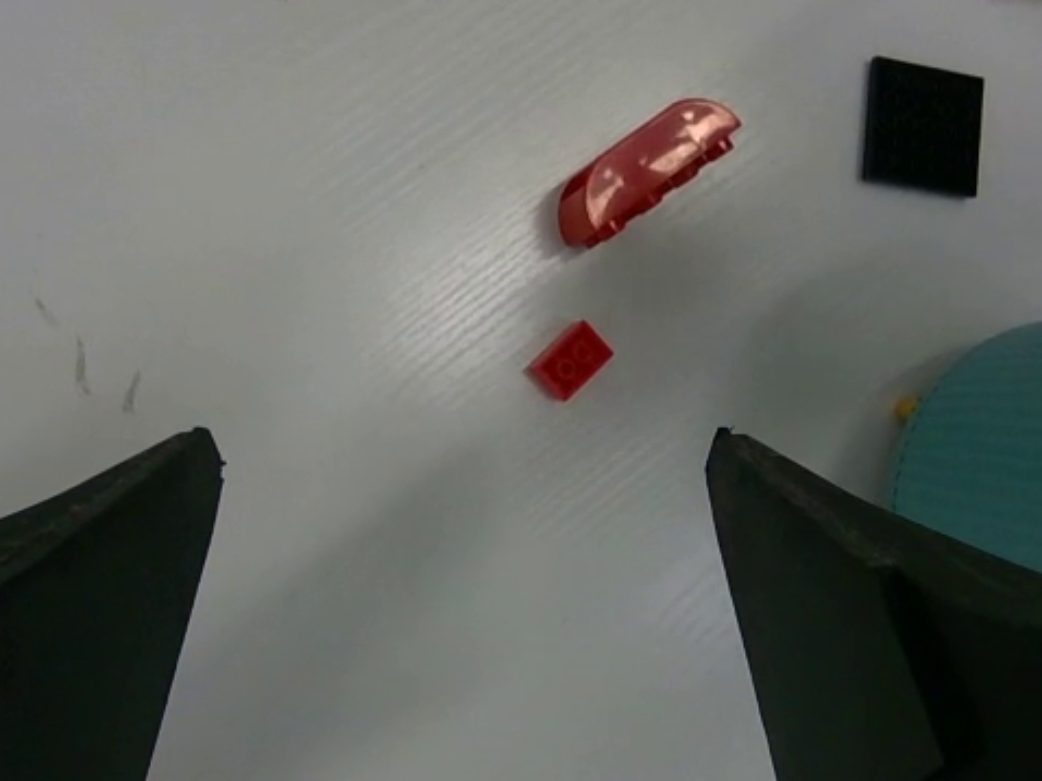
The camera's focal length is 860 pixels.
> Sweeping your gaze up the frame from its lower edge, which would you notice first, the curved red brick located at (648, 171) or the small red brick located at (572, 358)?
the small red brick
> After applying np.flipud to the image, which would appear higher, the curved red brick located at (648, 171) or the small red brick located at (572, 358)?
the small red brick
